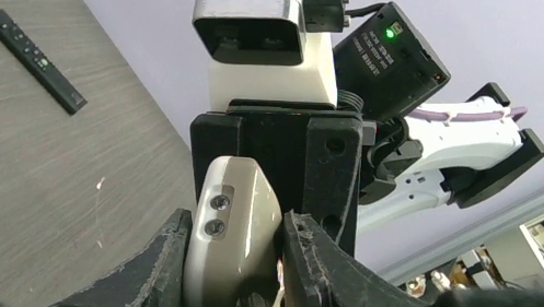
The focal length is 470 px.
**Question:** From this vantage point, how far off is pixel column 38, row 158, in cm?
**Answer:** 50.1 centimeters.

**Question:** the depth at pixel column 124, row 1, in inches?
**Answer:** 32.6 inches.

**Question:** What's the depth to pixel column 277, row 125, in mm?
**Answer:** 205 millimeters.

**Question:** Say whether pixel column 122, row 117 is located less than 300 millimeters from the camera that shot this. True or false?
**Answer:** False.

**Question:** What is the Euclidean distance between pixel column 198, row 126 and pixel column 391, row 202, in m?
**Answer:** 0.382 meters.

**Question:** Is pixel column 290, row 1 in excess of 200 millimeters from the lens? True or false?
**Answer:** False.

